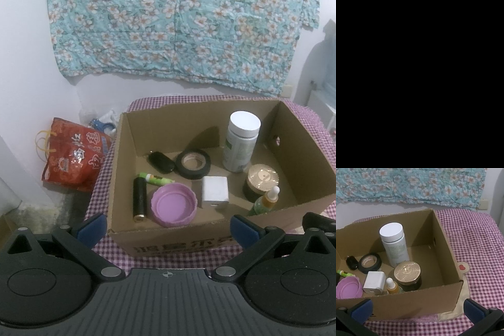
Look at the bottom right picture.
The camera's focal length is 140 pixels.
> If you measured from the camera, would the white cube charger @ (374, 282) or the open cardboard box @ (450, 258) be closer? Answer in JSON.
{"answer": "open cardboard box"}
> camera to the dropper bottle @ (392, 286) distance pls
Answer in cm. Answer in JSON.
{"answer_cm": 21.2}
> hey which is further back, the floral cloth @ (401, 168) or the gold-lidded jar @ (408, 274)
Answer in JSON.
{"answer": "floral cloth"}
> What depth does the camera see the white-capped bottle @ (394, 244) at (cm)? Answer in JSON.
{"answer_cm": 28.5}
> Checking: how far is point (428, 268) from my camera right now (cm)? Answer in JSON.
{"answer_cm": 33.5}
> Camera-to-point (440, 179) range (cm)? Answer in JSON.
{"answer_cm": 81.5}
> Camera-to-purple lid @ (348, 289) range (cm)? Answer in JSON.
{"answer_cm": 30.2}
> checking depth order, point (444, 219) or point (460, 318) nearer the camera? Answer in JSON.
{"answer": "point (460, 318)"}
